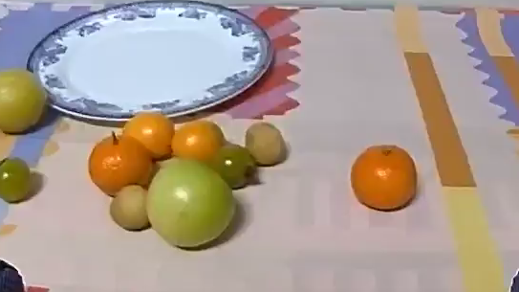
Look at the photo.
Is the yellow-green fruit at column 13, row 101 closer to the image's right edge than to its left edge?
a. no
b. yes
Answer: a. no
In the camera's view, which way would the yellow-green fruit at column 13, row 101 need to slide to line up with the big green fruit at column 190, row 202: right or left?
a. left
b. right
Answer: b. right
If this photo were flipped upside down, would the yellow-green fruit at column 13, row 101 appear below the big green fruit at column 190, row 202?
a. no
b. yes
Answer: b. yes
